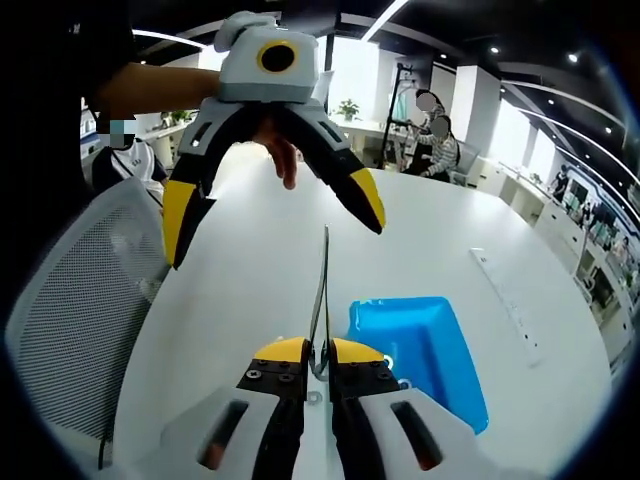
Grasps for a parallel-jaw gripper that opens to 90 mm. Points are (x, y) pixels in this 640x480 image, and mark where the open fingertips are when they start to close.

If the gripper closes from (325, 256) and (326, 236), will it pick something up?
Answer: No

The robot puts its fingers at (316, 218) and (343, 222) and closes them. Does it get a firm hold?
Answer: No

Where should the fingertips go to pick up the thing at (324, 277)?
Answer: [[309, 243], [342, 248]]

